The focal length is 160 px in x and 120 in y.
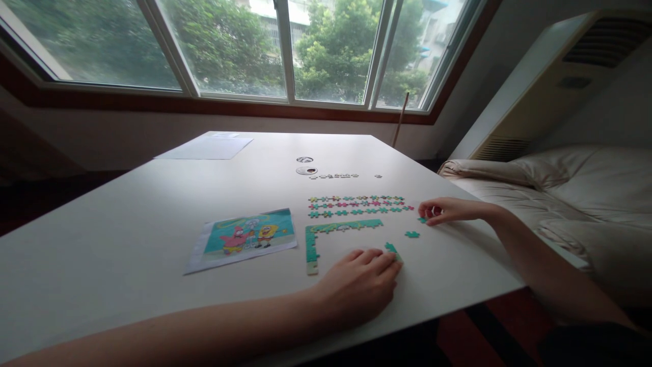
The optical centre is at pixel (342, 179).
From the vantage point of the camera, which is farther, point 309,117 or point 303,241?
point 309,117

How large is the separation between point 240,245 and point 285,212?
0.100m

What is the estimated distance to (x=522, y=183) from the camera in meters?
1.336

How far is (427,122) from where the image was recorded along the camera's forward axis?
184.4 centimetres

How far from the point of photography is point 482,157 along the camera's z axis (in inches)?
61.85

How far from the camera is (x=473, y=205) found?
272mm

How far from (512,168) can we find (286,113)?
2.096 meters

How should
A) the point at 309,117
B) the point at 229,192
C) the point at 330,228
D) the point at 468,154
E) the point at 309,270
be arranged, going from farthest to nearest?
the point at 468,154 → the point at 309,117 → the point at 229,192 → the point at 330,228 → the point at 309,270

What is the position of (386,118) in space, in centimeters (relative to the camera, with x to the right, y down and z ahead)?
(46.1, -85.0, 163.5)

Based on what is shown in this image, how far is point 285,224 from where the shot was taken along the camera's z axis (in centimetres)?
29.8

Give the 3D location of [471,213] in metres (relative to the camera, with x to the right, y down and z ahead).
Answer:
(0.227, 0.078, 0.274)

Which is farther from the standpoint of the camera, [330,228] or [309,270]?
[330,228]

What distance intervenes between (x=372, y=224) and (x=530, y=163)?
1.906m

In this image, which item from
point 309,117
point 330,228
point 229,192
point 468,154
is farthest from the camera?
point 468,154

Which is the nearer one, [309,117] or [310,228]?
[310,228]

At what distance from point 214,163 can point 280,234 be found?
1139mm

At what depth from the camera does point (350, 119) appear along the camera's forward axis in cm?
153.8

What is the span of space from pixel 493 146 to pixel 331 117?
5.217ft

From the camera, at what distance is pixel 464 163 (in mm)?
1331

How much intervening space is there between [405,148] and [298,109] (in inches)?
53.44

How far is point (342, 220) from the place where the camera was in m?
0.317

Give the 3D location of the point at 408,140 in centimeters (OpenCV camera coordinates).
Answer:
(80.6, -63.9, 191.4)

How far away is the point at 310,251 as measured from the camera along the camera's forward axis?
25.2 centimetres
